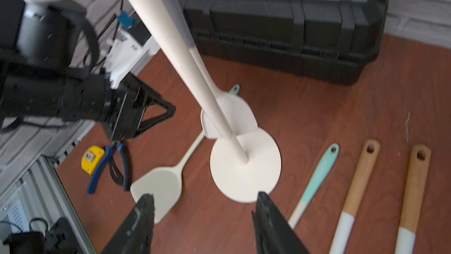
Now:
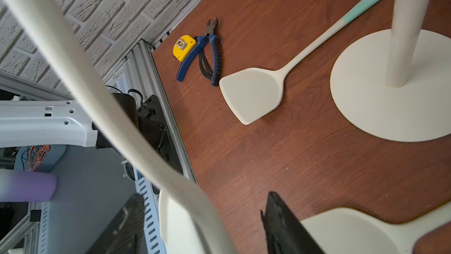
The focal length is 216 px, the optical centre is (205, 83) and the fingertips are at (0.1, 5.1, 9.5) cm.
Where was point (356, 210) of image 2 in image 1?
out of view
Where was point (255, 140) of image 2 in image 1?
[168, 233]
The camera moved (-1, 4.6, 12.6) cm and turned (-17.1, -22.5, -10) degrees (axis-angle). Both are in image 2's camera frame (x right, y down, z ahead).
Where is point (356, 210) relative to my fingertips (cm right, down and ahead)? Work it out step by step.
Match in image 1: out of view, so can't triangulate
Depth by eye ≈ 23.9 cm
Right of the camera ≈ 16.8 cm
Down from the camera ≈ 13.1 cm
From the fingertips = (right, down, depth) - fingertips = (16.8, 13.1, 23.9) - (0.1, 5.1, 9.5) = (16.7, 8.0, 14.4) cm
Would the fingertips close on that exact spot? no
